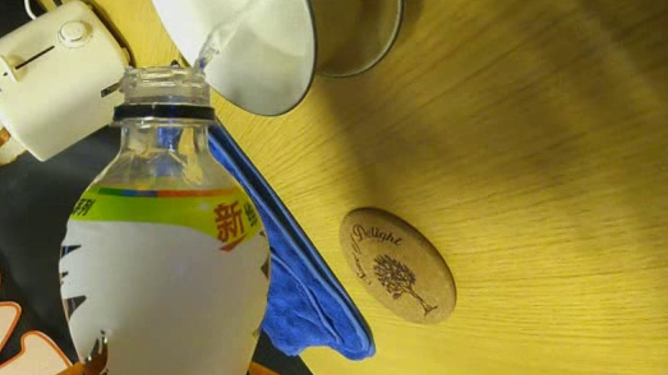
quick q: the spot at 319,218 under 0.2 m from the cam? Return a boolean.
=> false
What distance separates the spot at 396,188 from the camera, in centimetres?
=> Maybe 23.6 cm.
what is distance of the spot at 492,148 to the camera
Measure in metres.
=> 0.173 m or so.
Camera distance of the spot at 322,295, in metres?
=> Maybe 0.367 m.
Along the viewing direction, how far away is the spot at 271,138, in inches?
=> That's 11.7 in.
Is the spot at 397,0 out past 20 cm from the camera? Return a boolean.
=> false
